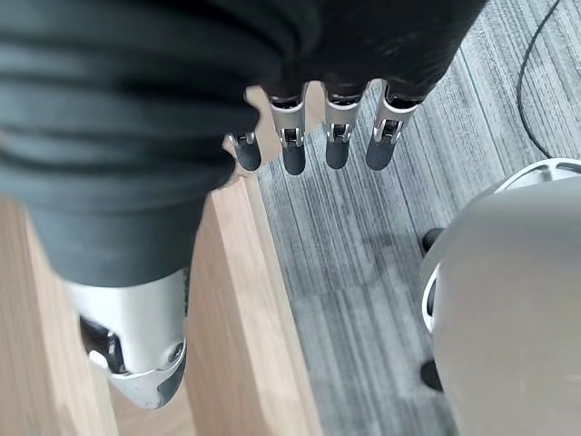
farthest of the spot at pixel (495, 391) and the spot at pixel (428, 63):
The spot at pixel (495, 391).
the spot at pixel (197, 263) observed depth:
30.0 inches.
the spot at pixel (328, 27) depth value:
2.4 inches.
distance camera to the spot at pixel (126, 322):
3.0 inches.
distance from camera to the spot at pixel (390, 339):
24.2 inches.
